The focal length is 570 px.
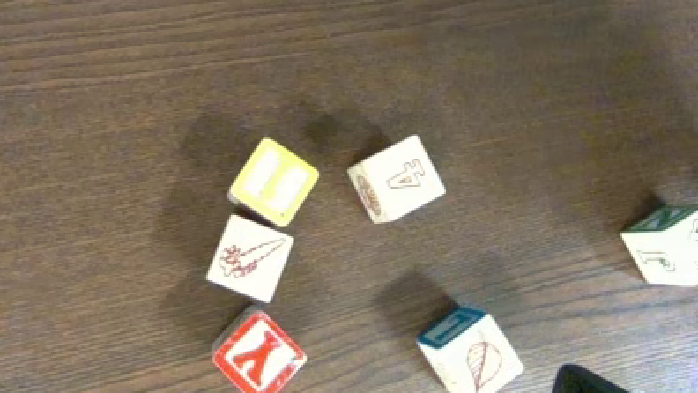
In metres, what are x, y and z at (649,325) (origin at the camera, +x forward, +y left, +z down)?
(0.323, -0.157, 0.068)

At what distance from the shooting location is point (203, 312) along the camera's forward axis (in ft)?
0.876

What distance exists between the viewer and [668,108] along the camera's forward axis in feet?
1.112

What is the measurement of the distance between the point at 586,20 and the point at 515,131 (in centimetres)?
7.7

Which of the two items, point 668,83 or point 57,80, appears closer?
point 57,80

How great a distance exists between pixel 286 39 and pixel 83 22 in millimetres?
101

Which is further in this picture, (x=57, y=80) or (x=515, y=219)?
(x=515, y=219)

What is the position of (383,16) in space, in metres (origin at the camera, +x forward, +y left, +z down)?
(0.304, -0.017, -0.094)

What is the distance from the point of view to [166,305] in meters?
0.263

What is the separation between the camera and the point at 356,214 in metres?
0.290

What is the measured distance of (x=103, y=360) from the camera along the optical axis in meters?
0.254

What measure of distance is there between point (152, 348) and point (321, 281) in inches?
3.42

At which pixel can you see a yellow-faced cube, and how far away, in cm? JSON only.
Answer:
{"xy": [272, 180], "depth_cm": 25.0}

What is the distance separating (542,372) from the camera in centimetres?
30.5

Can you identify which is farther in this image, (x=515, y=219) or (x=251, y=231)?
(x=515, y=219)

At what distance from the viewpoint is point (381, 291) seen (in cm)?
28.9

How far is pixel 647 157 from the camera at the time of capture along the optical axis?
1.091 feet

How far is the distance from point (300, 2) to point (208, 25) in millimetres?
49
